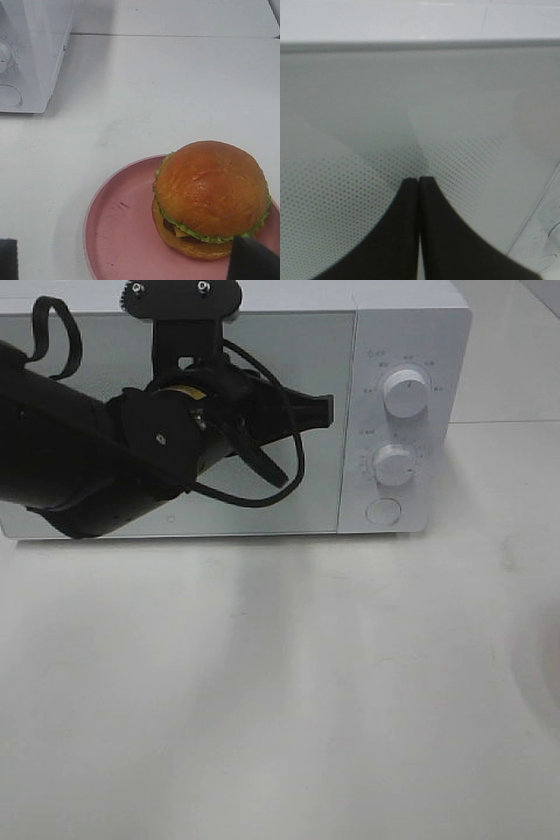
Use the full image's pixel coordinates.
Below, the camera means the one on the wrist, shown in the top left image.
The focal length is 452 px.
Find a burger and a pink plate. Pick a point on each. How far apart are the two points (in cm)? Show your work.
Burger: pixel (211, 198), depth: about 30.9 cm
Pink plate: pixel (124, 256), depth: about 39.0 cm
Offset across the image: about 7.9 cm
Depth offset = 39.0 - 30.9 = 8.1 cm
Distance = sqrt(offset across the image^2 + depth offset^2) = sqrt(7.9^2 + 8.1^2) = 11.3 cm
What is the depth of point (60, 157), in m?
0.488
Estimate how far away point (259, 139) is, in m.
0.502
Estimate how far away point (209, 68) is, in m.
0.603
